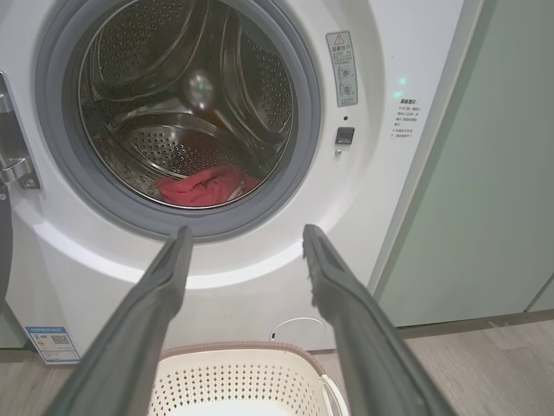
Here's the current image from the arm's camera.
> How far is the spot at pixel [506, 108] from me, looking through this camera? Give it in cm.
About 38.0 cm
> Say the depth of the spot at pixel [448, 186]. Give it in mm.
About 434 mm
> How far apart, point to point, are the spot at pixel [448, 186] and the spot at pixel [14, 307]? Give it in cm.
About 70.7 cm
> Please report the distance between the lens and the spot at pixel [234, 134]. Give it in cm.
About 69.4 cm
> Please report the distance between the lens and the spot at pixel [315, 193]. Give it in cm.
About 41.2 cm
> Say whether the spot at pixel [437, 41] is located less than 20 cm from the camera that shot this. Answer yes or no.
No
